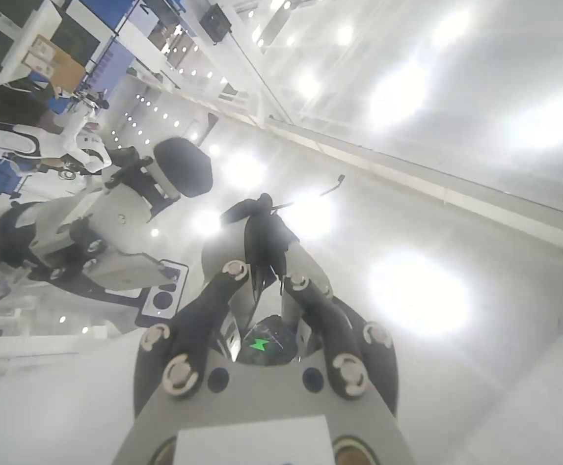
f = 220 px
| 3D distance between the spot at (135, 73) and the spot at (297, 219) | 20.8 feet |
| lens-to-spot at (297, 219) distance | 10.3 feet |
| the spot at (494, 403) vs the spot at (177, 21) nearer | the spot at (494, 403) |
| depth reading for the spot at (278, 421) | 0.2 feet |
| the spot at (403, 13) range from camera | 10.1 feet |
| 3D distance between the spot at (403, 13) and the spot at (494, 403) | 14.8 feet |
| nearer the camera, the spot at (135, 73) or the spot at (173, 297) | the spot at (173, 297) |
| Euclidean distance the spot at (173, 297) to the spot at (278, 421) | 0.7 feet |
